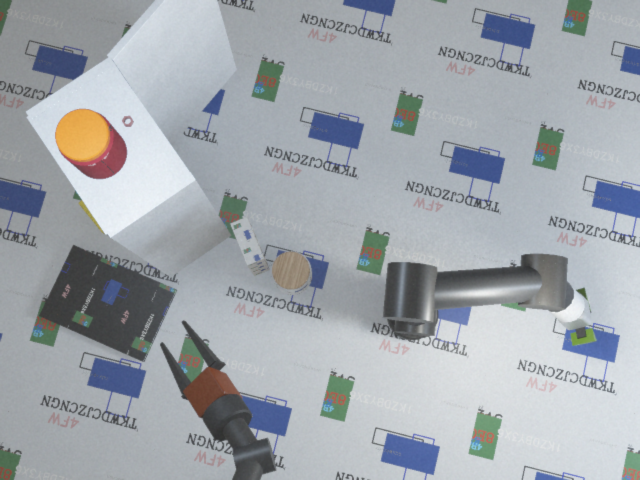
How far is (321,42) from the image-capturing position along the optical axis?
1.994 meters

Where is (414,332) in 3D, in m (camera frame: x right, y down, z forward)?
(0.190, 0.186, 1.751)

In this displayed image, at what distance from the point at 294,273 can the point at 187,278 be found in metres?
0.259

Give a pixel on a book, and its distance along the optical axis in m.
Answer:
(108,303), 1.886 m

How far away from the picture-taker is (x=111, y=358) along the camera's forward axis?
188.3 cm

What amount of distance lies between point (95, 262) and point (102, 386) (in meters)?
0.268

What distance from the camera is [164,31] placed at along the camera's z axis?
1511mm

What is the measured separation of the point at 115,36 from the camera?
199.8cm

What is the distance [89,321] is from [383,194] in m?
0.699

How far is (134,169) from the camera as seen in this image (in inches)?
54.63

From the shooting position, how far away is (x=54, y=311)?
74.16 inches

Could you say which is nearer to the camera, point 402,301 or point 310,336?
point 402,301

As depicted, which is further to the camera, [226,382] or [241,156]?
[241,156]

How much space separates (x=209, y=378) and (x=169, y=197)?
31.6 centimetres

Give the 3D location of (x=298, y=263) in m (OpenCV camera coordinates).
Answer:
(-0.045, 0.049, 1.811)

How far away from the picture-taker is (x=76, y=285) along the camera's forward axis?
6.209 ft

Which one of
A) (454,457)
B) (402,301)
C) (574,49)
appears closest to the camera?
(402,301)

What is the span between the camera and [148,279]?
6.213 ft
